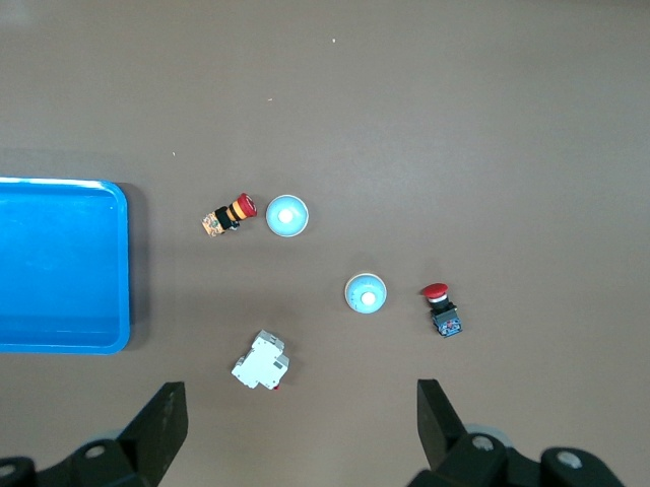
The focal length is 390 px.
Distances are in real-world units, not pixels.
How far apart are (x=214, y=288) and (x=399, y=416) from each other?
36.9cm

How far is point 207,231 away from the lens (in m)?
0.581

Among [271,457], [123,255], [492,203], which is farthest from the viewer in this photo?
[271,457]

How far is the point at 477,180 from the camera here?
0.609 m

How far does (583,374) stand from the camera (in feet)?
2.124

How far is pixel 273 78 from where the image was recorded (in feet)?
1.921

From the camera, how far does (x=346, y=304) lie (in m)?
0.628

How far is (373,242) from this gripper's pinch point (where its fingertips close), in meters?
0.465

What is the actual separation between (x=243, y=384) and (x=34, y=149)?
0.484 m

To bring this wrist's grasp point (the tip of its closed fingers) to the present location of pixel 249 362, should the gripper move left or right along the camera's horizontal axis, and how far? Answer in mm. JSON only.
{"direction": "left", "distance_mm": 108}

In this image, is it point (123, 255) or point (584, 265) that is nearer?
point (123, 255)

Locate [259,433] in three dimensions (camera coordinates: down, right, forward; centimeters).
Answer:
(31.3, -11.2, 64.8)

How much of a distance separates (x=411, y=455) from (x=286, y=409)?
22.5 centimetres

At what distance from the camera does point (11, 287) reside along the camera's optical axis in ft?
1.993

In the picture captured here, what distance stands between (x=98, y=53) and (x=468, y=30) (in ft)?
1.811

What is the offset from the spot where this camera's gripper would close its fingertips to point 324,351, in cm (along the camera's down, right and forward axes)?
(11.2, 0.6, 47.1)

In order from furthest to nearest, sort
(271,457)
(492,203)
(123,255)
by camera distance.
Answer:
(271,457)
(492,203)
(123,255)

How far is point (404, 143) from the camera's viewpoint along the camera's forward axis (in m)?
0.600

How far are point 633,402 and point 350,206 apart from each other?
0.578m

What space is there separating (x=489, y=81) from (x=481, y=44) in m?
0.056

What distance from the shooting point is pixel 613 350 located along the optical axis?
64.4cm

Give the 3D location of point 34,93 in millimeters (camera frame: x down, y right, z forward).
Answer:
(-225, -436, 579)

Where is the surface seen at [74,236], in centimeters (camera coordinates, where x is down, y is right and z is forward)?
(-1.3, -38.9, 60.0)

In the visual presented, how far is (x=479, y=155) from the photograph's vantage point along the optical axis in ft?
1.983

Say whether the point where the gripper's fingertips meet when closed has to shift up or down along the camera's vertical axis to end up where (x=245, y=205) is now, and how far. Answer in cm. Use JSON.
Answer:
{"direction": "up", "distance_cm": 11.8}

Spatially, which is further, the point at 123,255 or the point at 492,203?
the point at 492,203
